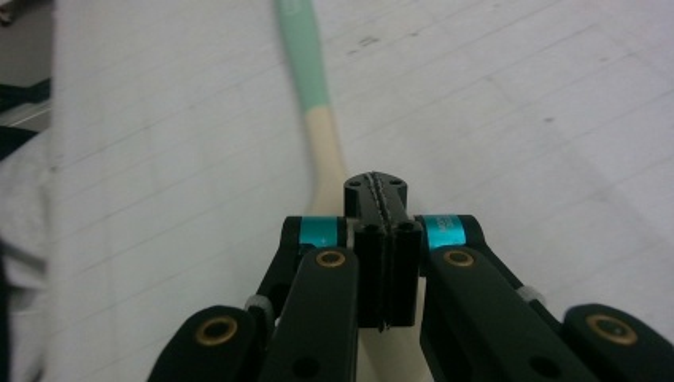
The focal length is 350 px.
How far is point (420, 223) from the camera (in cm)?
7.6
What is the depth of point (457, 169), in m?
0.119
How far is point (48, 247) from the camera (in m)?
0.148
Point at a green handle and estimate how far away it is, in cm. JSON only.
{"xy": [298, 50], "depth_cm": 16.5}
